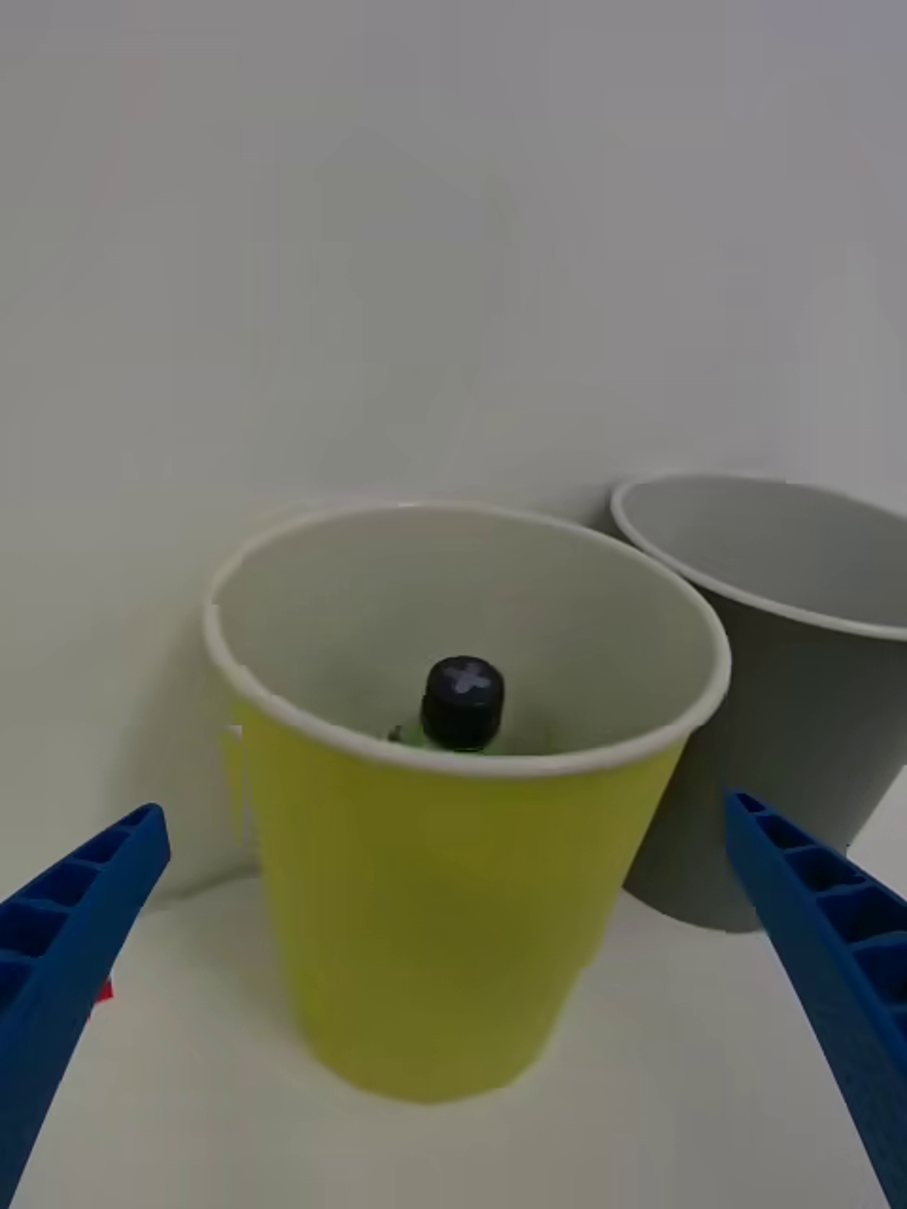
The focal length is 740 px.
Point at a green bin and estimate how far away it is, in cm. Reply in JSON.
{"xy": [444, 926], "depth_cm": 26.8}
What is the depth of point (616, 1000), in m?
0.398
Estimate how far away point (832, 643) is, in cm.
32.5
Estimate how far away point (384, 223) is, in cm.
31.6
